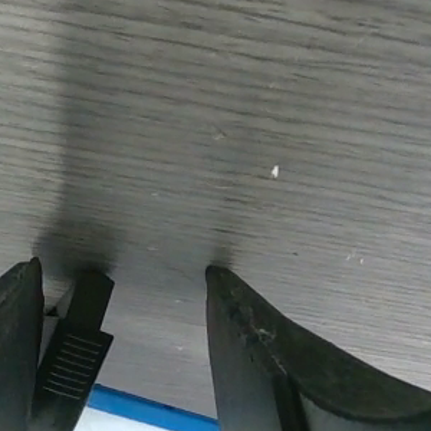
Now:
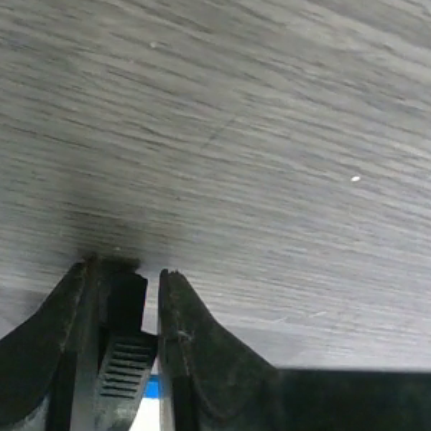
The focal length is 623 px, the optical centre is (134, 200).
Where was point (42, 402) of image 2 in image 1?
on the gripper
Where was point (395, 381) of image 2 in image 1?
on the gripper
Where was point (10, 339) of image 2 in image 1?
on the gripper
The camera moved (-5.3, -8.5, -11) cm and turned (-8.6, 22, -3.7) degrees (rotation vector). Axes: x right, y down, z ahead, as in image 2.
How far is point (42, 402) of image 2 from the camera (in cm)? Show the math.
In image 1: it moves with the camera, so can't triangulate
Depth ≈ 6.5 cm
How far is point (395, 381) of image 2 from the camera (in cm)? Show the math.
In image 1: it moves with the camera, so can't triangulate
Depth ≈ 3.3 cm
